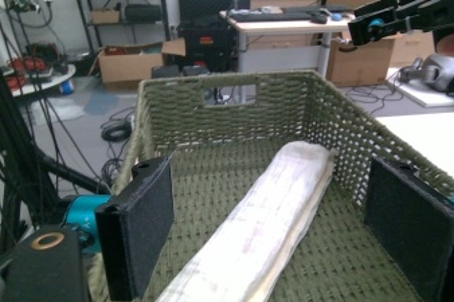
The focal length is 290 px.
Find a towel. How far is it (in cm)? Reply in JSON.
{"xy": [266, 222], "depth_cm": 30.6}
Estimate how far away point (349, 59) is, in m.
2.386
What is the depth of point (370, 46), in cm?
234.0
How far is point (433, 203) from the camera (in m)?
0.072
